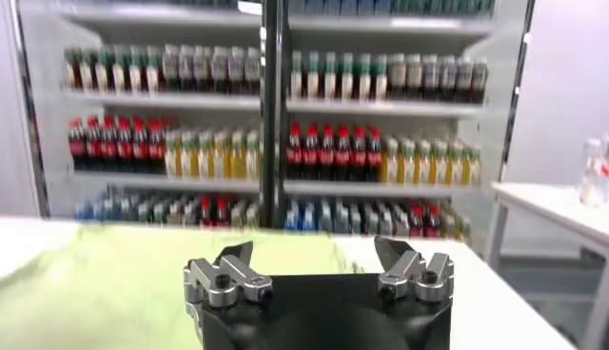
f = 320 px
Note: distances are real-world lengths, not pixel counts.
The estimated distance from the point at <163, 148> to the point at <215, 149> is 0.25 meters.
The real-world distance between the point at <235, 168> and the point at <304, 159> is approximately 0.29 meters.
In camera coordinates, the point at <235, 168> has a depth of 1.28 meters.
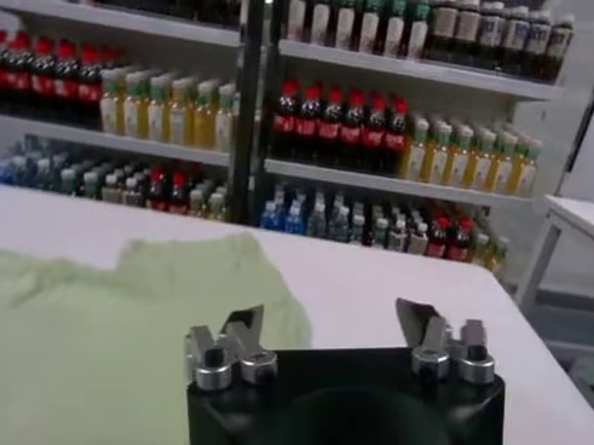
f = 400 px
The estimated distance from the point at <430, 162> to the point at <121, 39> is 1.17 meters.
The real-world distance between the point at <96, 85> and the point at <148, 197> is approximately 0.37 meters.
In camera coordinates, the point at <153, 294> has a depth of 0.42 meters.
